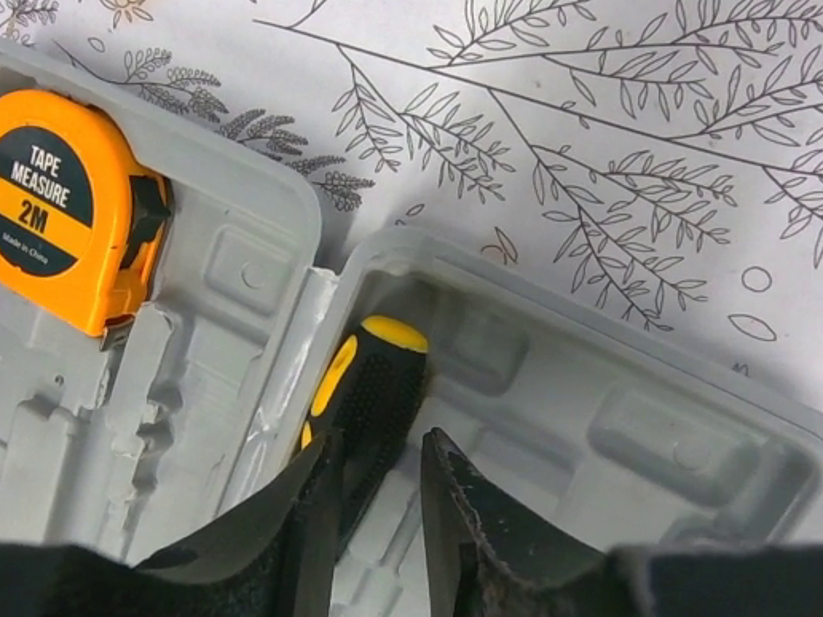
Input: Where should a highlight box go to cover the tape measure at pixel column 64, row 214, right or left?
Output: left
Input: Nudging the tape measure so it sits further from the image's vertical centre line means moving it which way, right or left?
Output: left
